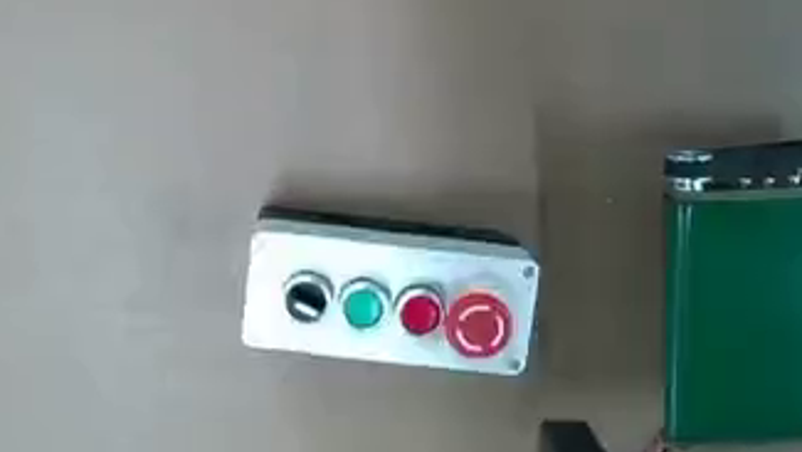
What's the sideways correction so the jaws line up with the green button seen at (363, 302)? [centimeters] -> Best guess: 3.0 centimeters right.
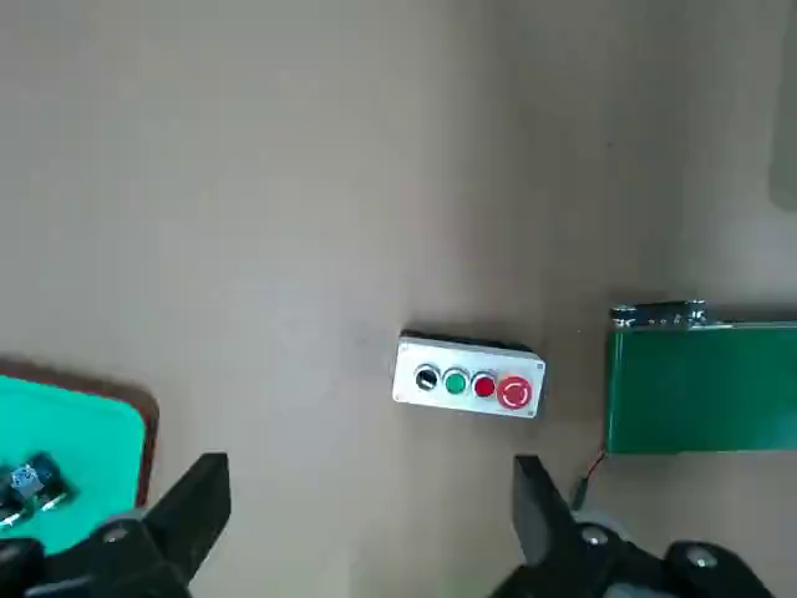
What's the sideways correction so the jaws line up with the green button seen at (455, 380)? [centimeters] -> Best guess: 6.4 centimeters right.
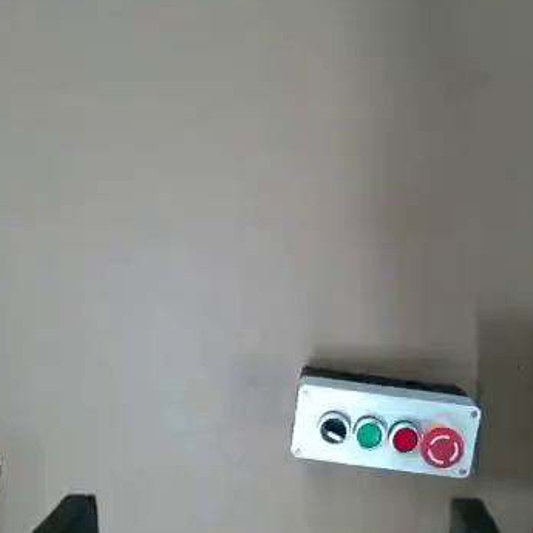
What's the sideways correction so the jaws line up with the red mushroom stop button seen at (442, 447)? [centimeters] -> Best guess: 12.1 centimeters right.
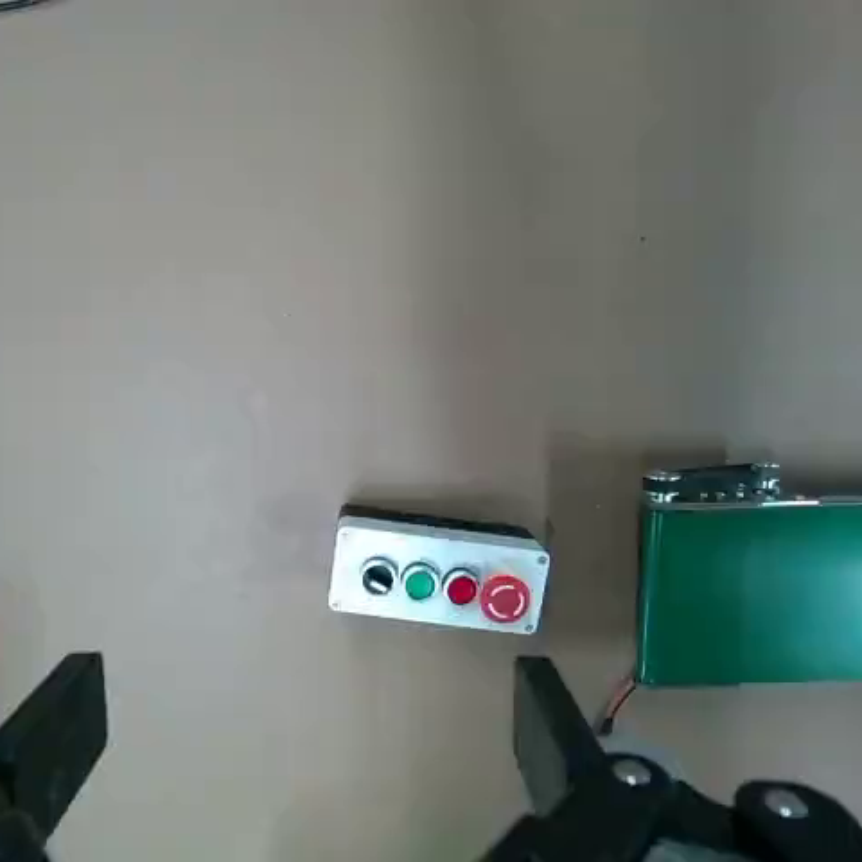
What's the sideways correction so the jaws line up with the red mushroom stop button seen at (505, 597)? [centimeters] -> Best guess: 12.1 centimeters right.
